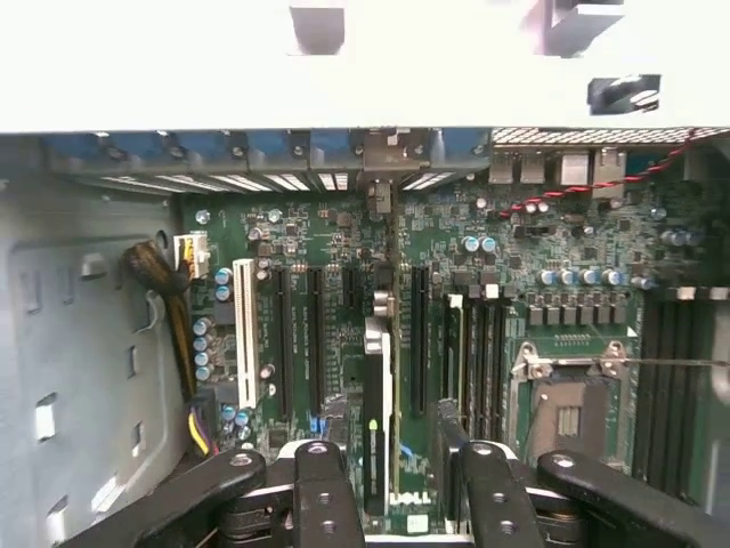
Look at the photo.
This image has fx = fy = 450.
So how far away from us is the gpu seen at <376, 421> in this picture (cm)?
20.4
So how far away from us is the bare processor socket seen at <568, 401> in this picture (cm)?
28.0
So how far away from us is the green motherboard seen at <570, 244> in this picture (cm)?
27.0
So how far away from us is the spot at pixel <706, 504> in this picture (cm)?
28.7
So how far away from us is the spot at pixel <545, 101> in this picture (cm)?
11.3
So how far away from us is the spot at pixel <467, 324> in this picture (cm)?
26.8
